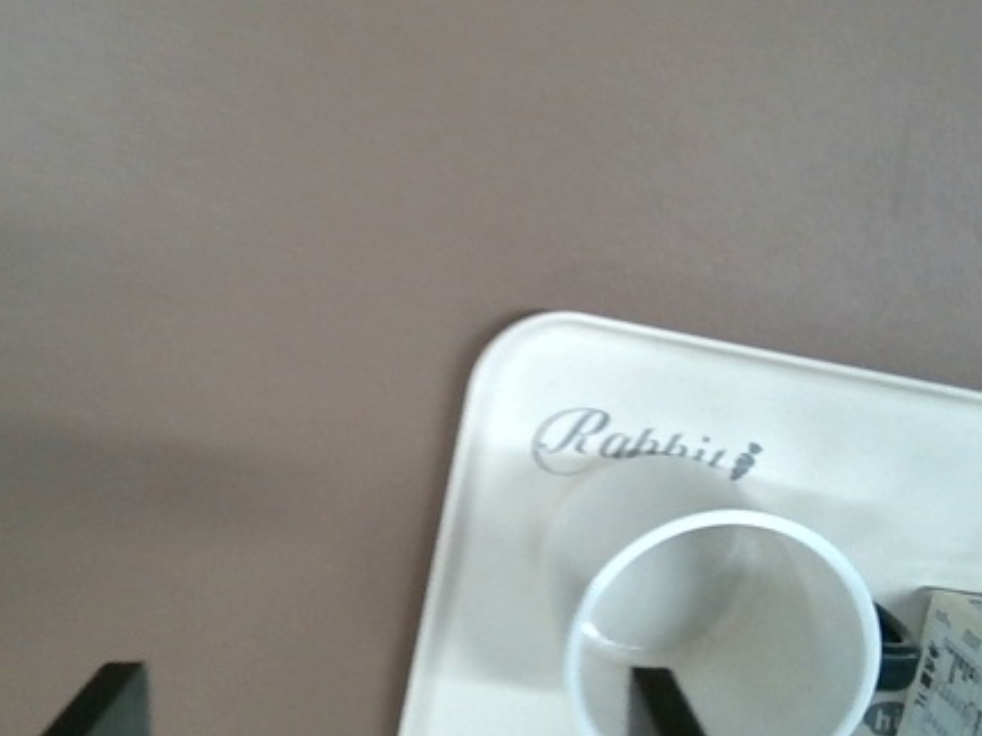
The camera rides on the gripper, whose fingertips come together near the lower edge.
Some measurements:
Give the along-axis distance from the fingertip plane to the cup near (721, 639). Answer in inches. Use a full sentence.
In the pointing direction, the distance still to close between the jaws and the cup near (721, 639) is 6.8 inches.

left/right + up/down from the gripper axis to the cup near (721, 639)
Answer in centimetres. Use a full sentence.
In the tool frame, pointing the fingers straight at the cup near (721, 639) calls for a shift of 11.8 centimetres to the right and 5.1 centimetres down.

